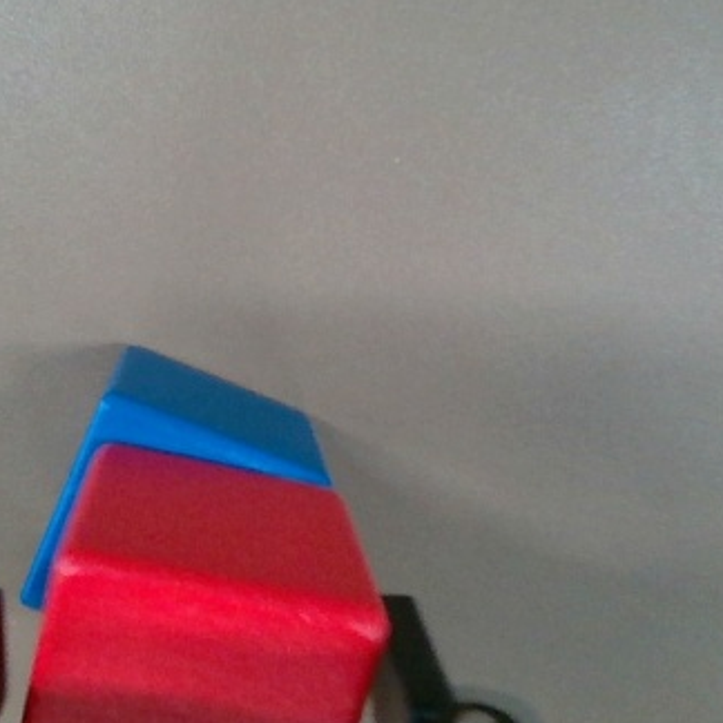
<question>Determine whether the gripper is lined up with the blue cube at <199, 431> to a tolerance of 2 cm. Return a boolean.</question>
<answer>False</answer>
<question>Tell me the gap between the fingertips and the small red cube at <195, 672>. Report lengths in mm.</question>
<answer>38 mm from the fingertips.</answer>
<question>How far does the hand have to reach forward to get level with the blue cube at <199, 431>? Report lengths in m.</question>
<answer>0.017 m.</answer>
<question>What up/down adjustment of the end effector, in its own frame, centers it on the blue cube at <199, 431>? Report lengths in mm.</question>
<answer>Move 35 mm up.</answer>
